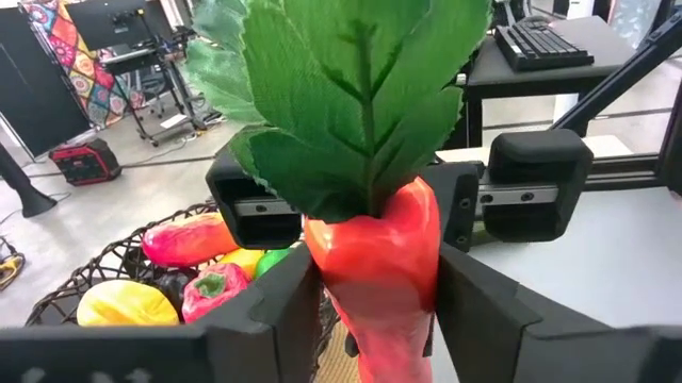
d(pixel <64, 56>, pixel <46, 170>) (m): 1.43
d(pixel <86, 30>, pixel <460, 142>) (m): 3.74
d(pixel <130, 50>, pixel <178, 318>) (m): 4.03
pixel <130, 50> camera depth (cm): 349
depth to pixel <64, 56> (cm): 402
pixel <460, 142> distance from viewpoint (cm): 96
